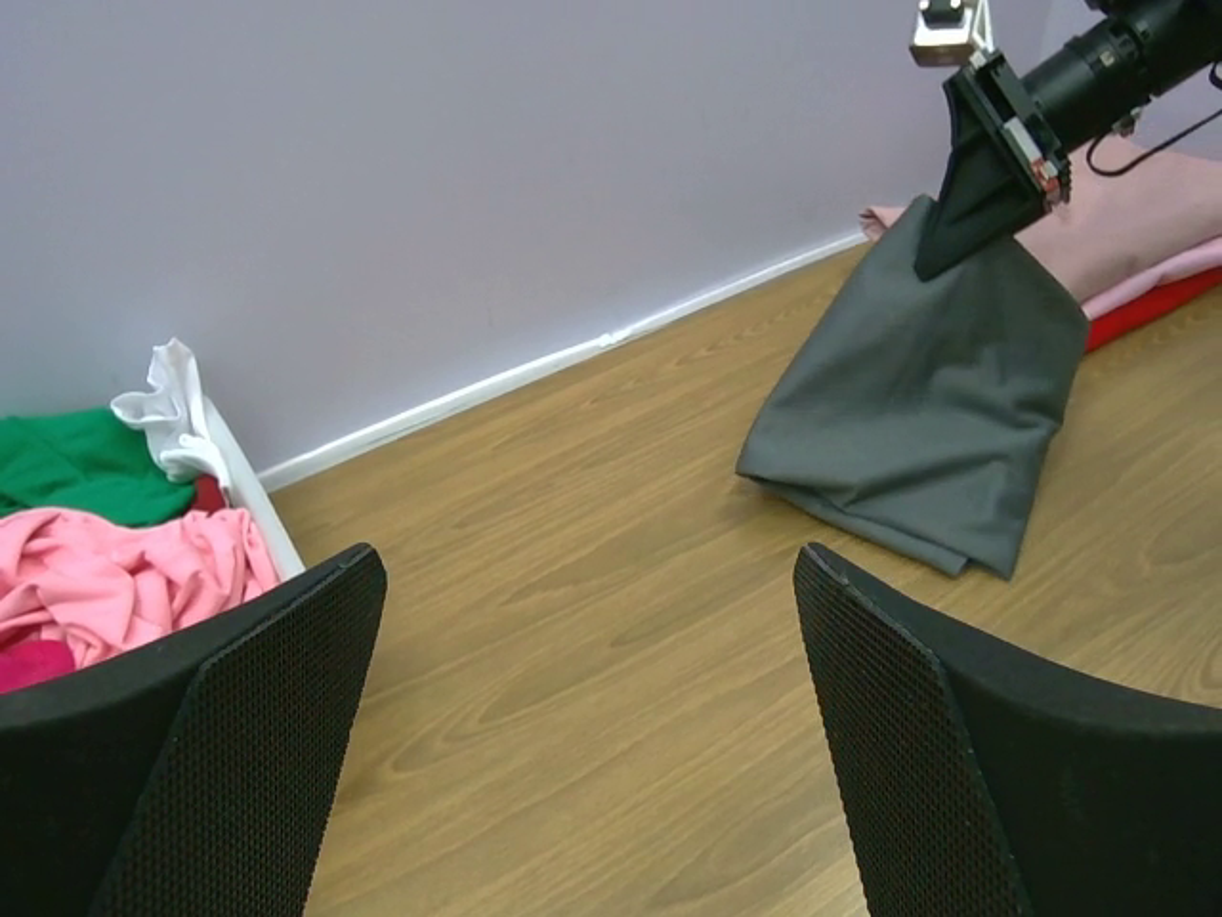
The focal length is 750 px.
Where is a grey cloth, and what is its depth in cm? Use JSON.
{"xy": [913, 415], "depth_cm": 51.9}
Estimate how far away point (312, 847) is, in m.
0.115
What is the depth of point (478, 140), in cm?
60.1
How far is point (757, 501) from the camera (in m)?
0.564
